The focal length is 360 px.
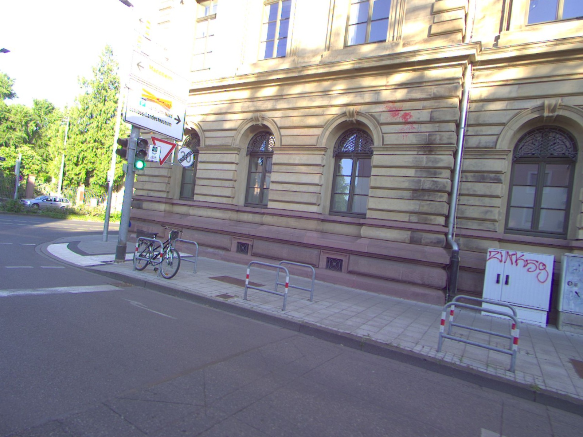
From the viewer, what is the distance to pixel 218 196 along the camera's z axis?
12.0 meters

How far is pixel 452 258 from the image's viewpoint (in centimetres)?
847

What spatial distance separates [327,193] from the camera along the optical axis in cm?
1046

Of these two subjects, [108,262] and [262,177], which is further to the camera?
[262,177]

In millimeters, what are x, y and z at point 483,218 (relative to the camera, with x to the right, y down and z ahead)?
(4422, 5, 8410)

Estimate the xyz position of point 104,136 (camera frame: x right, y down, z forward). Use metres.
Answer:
(-22.18, -9.44, 42.46)

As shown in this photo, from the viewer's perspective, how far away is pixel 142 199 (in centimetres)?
1378

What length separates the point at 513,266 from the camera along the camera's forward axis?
7.51m

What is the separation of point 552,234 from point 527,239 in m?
0.60

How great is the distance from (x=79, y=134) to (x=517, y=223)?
151 ft

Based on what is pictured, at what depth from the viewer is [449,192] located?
862 centimetres

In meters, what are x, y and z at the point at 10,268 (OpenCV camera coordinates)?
(-5.83, 0.99, 7.29)

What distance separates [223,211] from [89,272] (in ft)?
14.8

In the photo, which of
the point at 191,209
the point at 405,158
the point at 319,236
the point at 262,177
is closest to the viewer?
the point at 405,158

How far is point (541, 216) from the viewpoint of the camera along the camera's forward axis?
838 centimetres

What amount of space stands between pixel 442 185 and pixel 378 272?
8.17 ft

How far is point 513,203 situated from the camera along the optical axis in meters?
8.69

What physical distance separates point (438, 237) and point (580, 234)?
106 inches

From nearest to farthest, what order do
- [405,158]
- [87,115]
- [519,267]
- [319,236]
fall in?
[519,267]
[405,158]
[319,236]
[87,115]

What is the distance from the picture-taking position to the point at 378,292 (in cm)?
885

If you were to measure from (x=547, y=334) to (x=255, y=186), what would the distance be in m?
9.06

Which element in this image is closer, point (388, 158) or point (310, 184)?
point (388, 158)

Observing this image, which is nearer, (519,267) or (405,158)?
(519,267)
